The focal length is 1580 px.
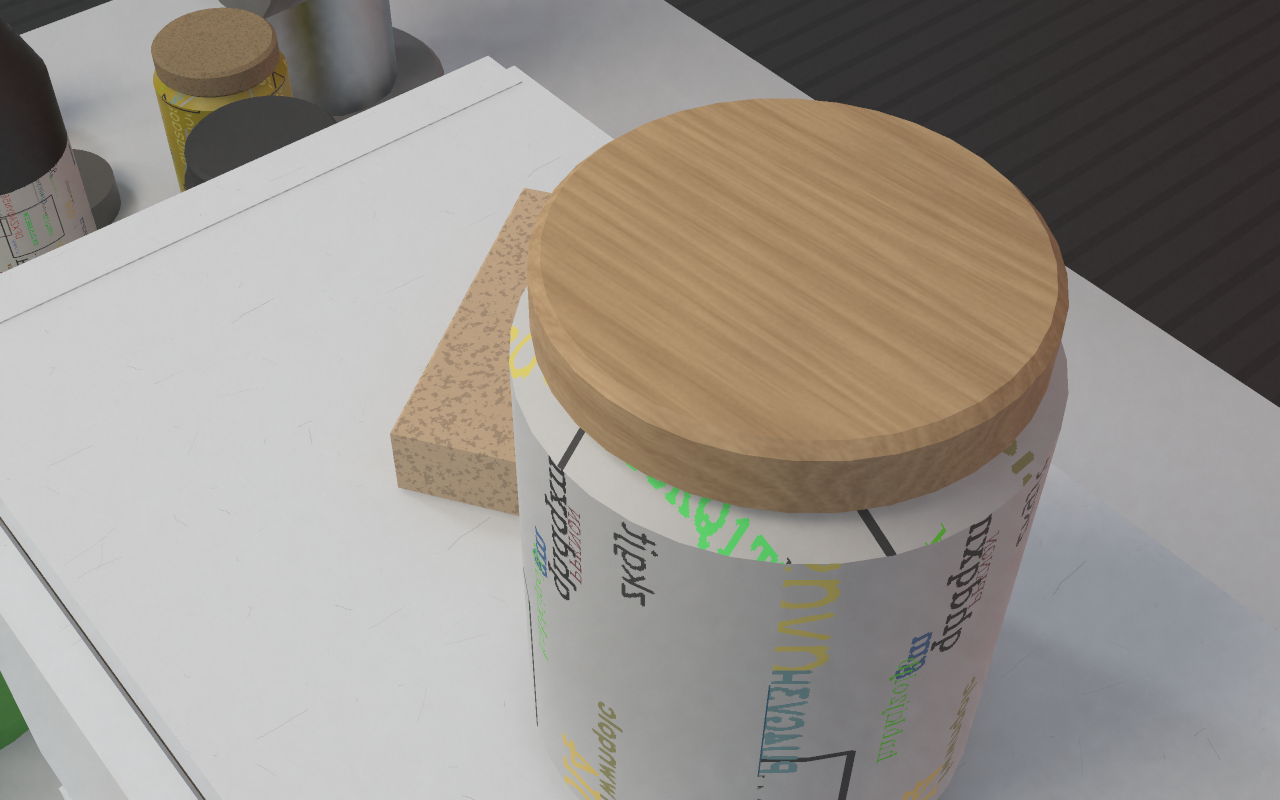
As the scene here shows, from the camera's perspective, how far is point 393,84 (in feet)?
3.213

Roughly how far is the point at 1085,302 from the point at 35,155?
0.563m

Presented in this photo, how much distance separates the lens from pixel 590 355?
22.5cm

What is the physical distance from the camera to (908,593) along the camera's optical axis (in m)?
0.235

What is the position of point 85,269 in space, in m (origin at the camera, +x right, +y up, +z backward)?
(-0.146, 0.034, -0.415)

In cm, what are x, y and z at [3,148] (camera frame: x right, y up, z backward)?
(-28.5, 11.3, -70.7)

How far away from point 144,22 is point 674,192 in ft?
3.065

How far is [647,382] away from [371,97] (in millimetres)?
779

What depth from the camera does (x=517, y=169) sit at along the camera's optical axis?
448 mm

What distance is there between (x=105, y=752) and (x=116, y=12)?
868mm

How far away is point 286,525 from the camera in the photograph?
0.357 m

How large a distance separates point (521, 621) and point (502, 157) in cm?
16.2

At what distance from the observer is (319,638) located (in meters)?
0.336

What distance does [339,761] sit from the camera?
315 mm

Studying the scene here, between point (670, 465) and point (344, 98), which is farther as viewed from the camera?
point (344, 98)

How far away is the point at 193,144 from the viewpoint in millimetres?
776

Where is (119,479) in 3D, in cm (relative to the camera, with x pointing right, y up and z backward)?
(-12.1, -1.8, -36.6)

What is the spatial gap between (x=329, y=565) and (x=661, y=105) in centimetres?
72.1

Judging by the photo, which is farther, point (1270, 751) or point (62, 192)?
point (62, 192)

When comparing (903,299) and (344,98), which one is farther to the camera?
(344,98)

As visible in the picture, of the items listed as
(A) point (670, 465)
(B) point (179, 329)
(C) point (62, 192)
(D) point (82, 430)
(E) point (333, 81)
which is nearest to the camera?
(A) point (670, 465)

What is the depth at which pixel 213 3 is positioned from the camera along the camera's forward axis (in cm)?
110.5

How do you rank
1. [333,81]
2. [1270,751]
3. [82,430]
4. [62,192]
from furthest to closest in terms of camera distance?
[333,81] > [62,192] > [82,430] > [1270,751]
